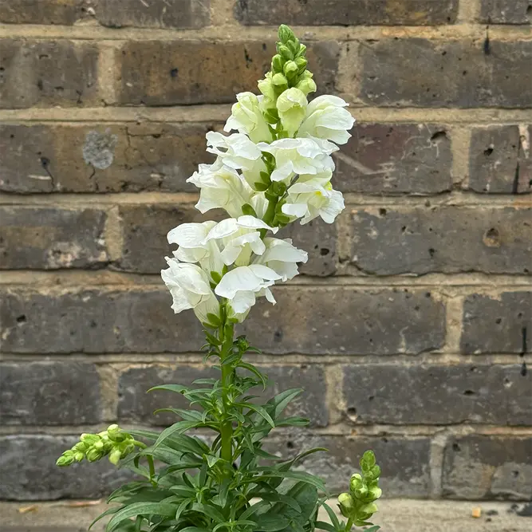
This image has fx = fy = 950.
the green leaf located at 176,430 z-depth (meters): 0.608
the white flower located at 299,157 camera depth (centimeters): 58.6
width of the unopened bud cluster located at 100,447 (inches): 0.8
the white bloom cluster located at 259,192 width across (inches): 3.6
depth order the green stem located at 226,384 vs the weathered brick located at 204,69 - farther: weathered brick
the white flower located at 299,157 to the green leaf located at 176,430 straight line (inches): 7.5
